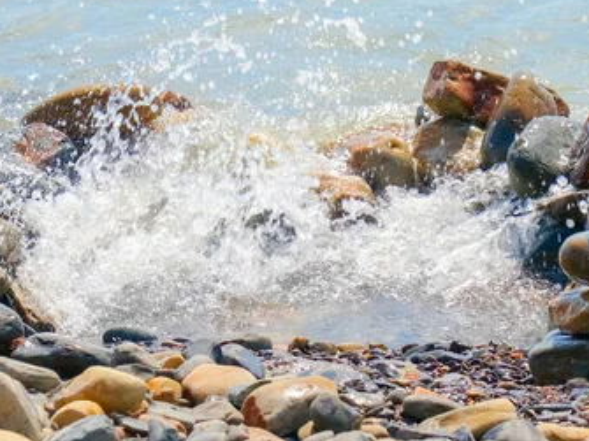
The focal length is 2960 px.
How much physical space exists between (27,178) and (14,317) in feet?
14.5

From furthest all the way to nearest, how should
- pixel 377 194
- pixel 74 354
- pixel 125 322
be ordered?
1. pixel 377 194
2. pixel 125 322
3. pixel 74 354

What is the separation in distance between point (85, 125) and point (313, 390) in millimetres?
8269

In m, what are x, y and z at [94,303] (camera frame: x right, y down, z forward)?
(-0.90, 0.37, 13.29)

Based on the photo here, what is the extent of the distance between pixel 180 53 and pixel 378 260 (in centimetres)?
672

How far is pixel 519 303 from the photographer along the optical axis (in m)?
13.2

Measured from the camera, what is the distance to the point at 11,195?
1471 centimetres

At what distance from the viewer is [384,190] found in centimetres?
1567

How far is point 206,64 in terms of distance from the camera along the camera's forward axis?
67.0 feet

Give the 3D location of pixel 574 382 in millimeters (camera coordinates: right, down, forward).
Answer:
(994, 575, 10536)

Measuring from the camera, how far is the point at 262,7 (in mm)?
22097

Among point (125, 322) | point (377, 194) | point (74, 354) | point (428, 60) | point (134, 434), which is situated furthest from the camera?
point (428, 60)

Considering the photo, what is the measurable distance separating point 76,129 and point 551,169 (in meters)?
3.45

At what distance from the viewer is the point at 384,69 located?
20.0 meters

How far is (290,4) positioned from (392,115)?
3.85m

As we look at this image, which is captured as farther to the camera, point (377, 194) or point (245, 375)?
point (377, 194)

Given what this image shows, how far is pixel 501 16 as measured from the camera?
21543mm

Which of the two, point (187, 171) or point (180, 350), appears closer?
point (180, 350)

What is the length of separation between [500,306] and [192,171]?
3.25m

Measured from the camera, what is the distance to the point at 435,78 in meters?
16.7

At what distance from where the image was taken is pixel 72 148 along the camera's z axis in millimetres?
16448

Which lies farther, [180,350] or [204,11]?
[204,11]

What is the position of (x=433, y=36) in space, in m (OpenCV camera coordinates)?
(0.98, -1.31, 20.97)
